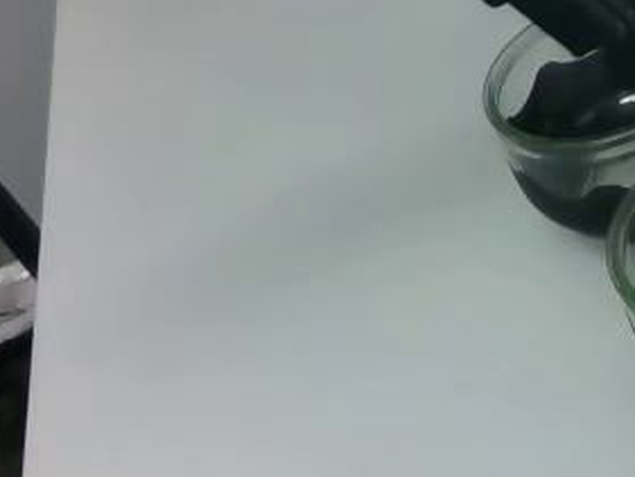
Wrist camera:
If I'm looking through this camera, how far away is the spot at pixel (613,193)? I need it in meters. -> 0.403
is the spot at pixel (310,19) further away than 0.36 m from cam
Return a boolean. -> true
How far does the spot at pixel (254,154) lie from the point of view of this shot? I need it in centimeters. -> 53.2
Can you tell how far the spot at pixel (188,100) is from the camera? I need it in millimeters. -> 580
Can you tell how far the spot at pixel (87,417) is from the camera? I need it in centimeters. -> 47.0
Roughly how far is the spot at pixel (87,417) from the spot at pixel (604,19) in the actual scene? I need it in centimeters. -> 21.7
